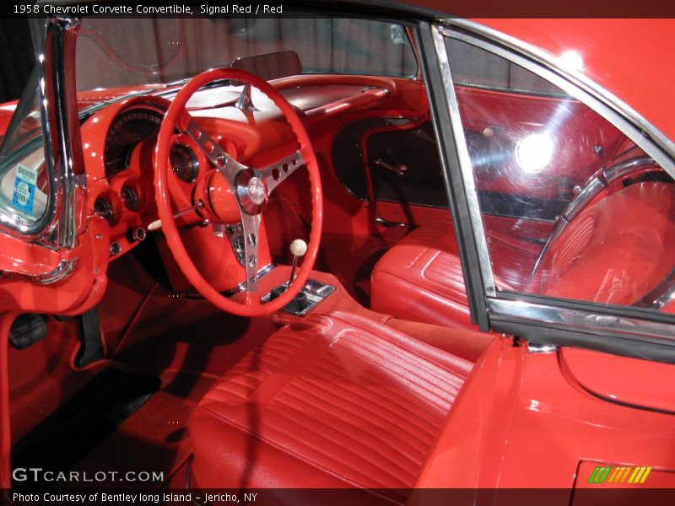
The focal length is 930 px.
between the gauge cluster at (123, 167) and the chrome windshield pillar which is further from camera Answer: The gauge cluster.
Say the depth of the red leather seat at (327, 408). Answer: ~5.7 feet.
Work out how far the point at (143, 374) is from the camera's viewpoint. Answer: ~7.8 feet.
